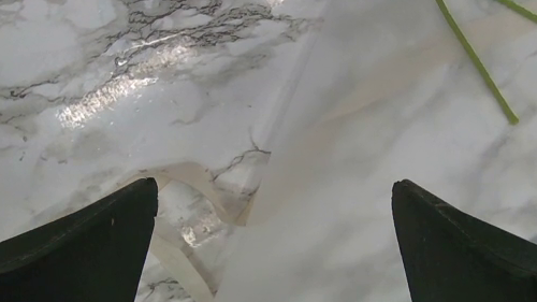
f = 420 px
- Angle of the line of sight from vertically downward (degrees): 14
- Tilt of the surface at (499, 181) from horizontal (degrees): 0
